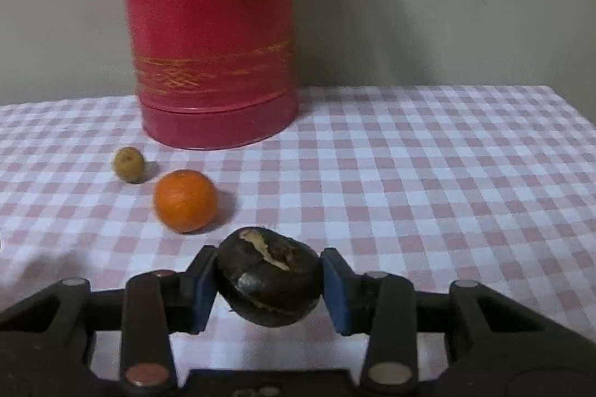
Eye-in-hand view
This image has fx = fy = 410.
> What's the tangerine at <186, 199>'s width?
a. 4.0 centimetres b. 8.0 centimetres
a.
> Looking at the picture, what's the actual width of the dark brown fruit at <269, 274>?
a. 16.1 centimetres b. 34.7 centimetres c. 7.5 centimetres d. 3.5 centimetres
d.
> From the camera, how far is the dark brown fruit at <269, 274>?
a. 7.0 centimetres b. 20.8 centimetres c. 12.1 centimetres d. 35.8 centimetres
c.
> Estimate the true distance between the brownish fruit at <128, 164> and the tangerine at <186, 199>.
a. 8.0 centimetres b. 20.0 centimetres c. 12.6 centimetres
a.
